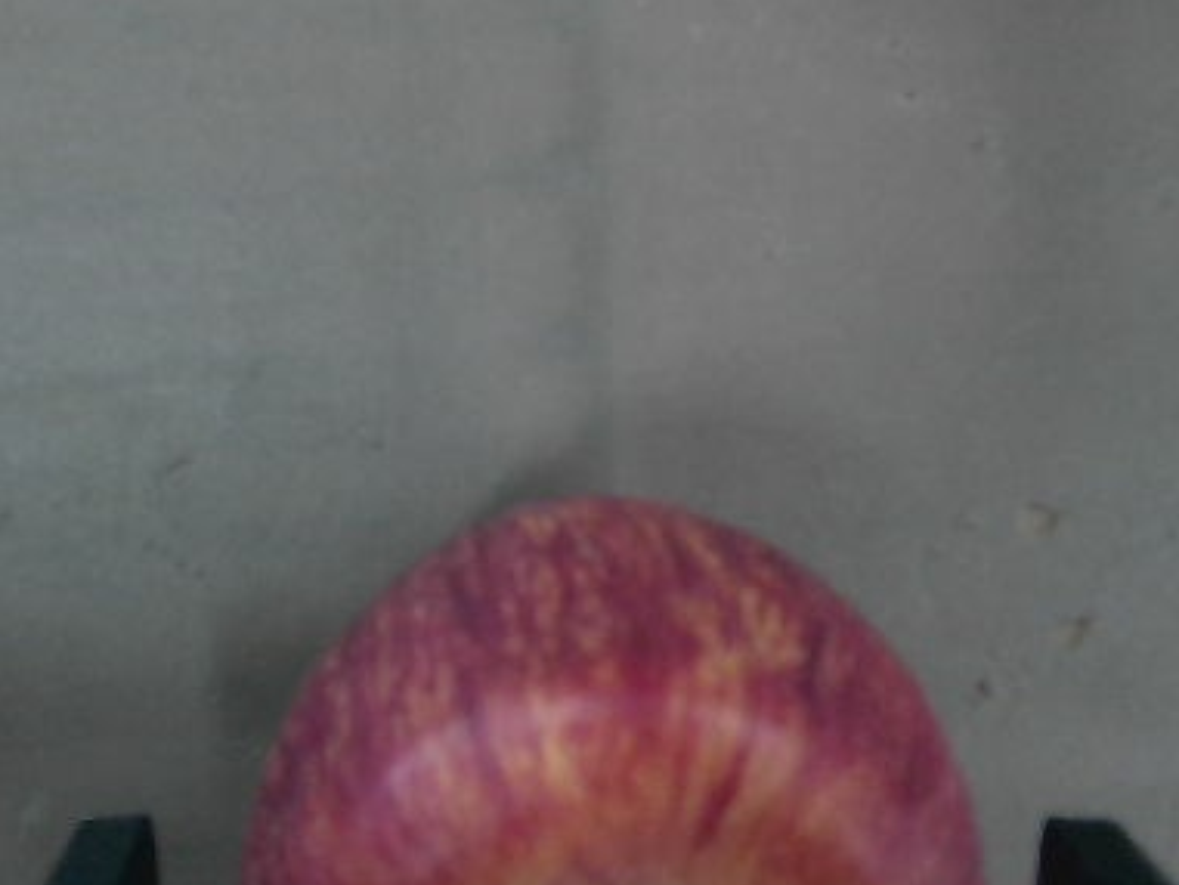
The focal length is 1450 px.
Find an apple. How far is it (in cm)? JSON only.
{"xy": [614, 855], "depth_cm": 10.7}
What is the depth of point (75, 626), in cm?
16.8
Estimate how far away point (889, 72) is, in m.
0.16
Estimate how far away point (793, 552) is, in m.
0.17
